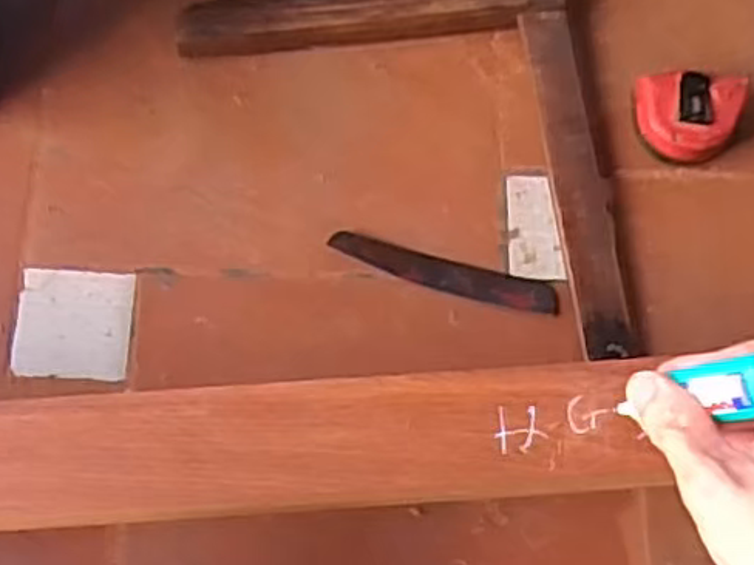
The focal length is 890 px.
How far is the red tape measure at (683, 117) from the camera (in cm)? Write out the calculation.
Edge pixels: (633, 103), (747, 103)
Real size ≈ 7.3 cm
Size in the image = 747 - 633 = 114 px
Depth = focal length × real size / size in the image = 890 × 7.3 / 114 = 57.0 cm
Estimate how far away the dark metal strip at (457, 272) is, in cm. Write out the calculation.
Edge pixels: (327, 244), (560, 305)
Real size ≈ 15.0 cm
Size in the image = √((560 - 327)² + (305 - 244)²) = 241 px
Depth = focal length × real size / size in the image = 890 × 15.0 / 241 = 55.4 cm
